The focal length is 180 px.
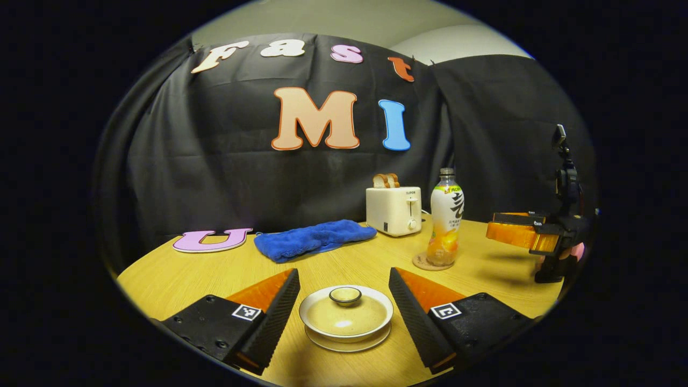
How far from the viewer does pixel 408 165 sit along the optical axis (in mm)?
766

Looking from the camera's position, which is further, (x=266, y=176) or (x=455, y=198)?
(x=266, y=176)

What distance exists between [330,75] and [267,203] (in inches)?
27.64

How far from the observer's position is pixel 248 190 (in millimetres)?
563

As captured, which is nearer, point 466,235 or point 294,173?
point 466,235

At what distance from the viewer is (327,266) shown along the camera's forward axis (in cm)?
32.1

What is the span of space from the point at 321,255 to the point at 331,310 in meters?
0.253

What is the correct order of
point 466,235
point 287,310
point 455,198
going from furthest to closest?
point 466,235 > point 455,198 > point 287,310

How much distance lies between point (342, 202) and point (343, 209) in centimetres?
3.3

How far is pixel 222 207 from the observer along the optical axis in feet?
1.735

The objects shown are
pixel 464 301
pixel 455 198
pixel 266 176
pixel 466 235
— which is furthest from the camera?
pixel 266 176

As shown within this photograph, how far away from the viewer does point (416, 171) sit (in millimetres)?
781

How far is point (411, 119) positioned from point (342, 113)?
384mm

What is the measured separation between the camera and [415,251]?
359mm

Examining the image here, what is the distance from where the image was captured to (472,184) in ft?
2.444

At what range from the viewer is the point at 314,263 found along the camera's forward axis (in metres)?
0.337

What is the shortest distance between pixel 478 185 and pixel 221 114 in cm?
127.1

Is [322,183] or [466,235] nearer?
[466,235]

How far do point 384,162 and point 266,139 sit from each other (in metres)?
0.507

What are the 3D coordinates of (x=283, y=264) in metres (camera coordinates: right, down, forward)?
(-0.126, 0.162, 0.328)

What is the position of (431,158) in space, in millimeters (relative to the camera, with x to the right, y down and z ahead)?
(473, -239, 800)

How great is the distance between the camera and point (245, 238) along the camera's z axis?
48.6 centimetres

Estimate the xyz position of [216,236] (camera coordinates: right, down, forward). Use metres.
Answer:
(-0.455, 0.157, 0.487)
